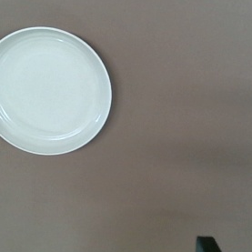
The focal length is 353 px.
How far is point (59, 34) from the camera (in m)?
0.50
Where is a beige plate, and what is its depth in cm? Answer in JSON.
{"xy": [44, 91], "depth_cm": 54.7}
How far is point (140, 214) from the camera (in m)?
0.63
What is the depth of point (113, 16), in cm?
51.3
